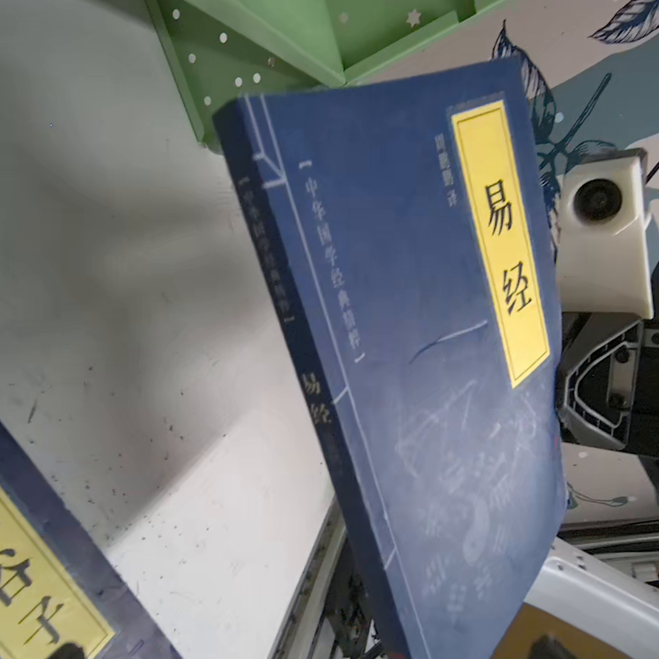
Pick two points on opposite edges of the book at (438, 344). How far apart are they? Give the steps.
True size ≈ 18.5 cm
Opposite edges: (364, 86), (516, 611)
Size in the image = √((516 - 364)² + (611 - 86)²) = 547 px
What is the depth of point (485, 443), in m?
0.170
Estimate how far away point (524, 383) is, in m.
0.188
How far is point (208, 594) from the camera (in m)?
0.271
